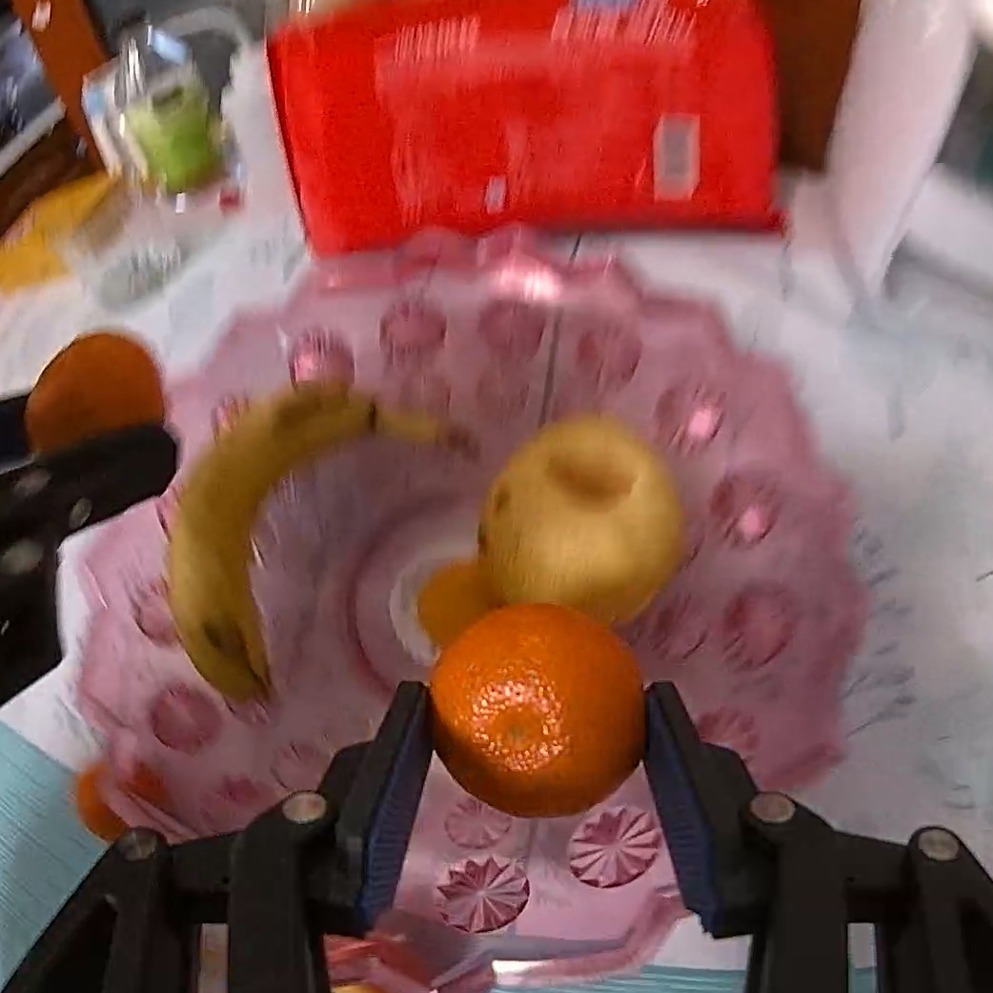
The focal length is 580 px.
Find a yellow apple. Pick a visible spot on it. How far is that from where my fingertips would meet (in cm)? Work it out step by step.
Where the fingertips would meet: pixel (541, 704), depth: about 12.9 cm
Yellow apple: pixel (582, 528), depth: about 16.8 cm
Forward = object depth - fingertip depth = 16.8 - 12.9 = 3.9 cm
Right of the fingertips: about 1.2 cm
Down from the fingertips: about -4.1 cm
Total distance = sqrt(forward^2 + right^2 + down^2) = sqrt(3.9^2 + 1.2^2 + (-4.1)^2) = 5.8 cm
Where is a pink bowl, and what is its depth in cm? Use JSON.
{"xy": [773, 614], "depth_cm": 17.9}
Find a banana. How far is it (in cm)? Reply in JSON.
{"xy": [220, 537], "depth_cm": 18.6}
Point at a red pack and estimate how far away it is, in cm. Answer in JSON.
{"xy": [525, 99], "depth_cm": 23.4}
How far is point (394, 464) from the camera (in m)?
0.25
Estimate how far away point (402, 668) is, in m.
0.22
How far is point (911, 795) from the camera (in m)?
0.19
